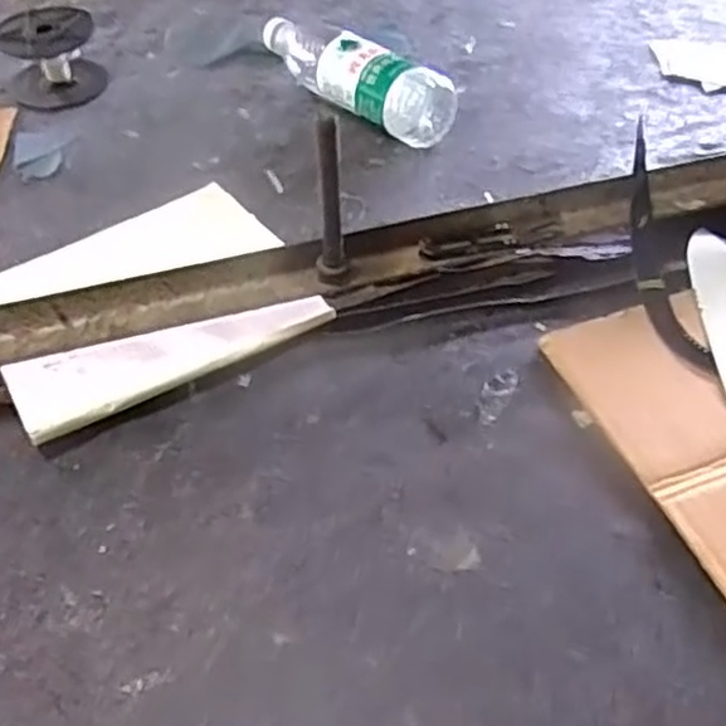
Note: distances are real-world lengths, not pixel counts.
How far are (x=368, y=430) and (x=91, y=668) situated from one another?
0.667ft

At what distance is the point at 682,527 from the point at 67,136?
64.1 cm

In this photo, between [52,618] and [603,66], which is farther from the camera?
[603,66]

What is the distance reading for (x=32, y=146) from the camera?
76.7cm

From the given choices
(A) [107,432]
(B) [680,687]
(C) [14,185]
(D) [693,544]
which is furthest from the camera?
(C) [14,185]

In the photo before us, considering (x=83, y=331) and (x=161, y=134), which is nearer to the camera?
(x=83, y=331)

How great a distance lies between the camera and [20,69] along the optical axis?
872 millimetres

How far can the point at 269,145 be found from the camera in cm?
76.9

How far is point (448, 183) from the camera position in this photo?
716 mm

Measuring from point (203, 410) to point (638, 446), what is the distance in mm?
275

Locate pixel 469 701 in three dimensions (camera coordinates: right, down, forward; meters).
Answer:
(0.052, 0.164, 0.401)

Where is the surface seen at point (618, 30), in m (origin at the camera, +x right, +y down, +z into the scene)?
(0.282, -0.367, 0.899)

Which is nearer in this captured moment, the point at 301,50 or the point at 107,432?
the point at 107,432

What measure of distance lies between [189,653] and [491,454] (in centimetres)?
20.4

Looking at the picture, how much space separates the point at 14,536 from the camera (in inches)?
19.21

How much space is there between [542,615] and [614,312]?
23.7 cm

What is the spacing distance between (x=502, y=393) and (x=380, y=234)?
0.14 meters

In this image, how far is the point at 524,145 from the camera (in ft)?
2.47

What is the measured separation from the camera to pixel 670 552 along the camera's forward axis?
1.439ft

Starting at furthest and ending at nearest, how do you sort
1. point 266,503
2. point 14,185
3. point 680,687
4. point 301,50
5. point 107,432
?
1. point 301,50
2. point 14,185
3. point 107,432
4. point 266,503
5. point 680,687

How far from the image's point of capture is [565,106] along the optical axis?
0.80 metres

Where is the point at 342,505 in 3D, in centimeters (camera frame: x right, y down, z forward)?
(-1.2, 8.3, 48.4)

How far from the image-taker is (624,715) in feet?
1.28
